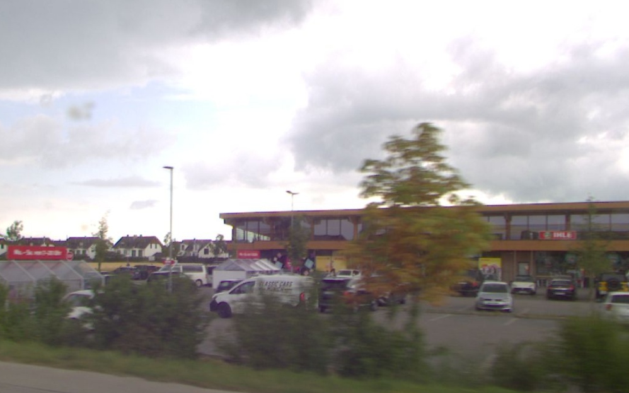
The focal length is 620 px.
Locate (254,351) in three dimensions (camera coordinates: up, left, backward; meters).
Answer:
(-2.88, 1.16, -11.73)

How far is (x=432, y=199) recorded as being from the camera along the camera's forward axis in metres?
12.8

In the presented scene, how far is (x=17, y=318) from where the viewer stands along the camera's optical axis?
1504cm

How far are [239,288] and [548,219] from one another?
169 feet

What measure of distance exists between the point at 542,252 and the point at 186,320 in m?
54.7

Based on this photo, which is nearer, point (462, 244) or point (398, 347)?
point (398, 347)

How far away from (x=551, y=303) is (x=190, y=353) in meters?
31.2

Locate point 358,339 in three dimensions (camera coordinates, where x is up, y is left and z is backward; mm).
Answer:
(-2694, -849, -12218)

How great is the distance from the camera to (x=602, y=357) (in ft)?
31.9

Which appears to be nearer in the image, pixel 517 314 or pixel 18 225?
pixel 517 314

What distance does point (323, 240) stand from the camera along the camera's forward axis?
69.9 meters

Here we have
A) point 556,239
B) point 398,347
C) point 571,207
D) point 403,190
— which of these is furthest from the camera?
point 571,207

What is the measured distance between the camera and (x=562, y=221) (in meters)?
69.3

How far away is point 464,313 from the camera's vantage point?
3136 centimetres

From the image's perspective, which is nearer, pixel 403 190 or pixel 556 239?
pixel 403 190

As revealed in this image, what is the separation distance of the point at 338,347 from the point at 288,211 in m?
67.0

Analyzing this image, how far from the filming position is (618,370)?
9.40 meters

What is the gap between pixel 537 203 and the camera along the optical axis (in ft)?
222

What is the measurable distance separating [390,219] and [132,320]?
562 centimetres

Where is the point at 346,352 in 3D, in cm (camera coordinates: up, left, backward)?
(-283, -59, -1171)

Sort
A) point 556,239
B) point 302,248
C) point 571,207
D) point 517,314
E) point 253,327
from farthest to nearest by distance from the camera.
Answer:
point 571,207
point 556,239
point 302,248
point 517,314
point 253,327

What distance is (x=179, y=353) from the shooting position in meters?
13.2

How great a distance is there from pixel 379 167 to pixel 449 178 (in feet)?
4.69
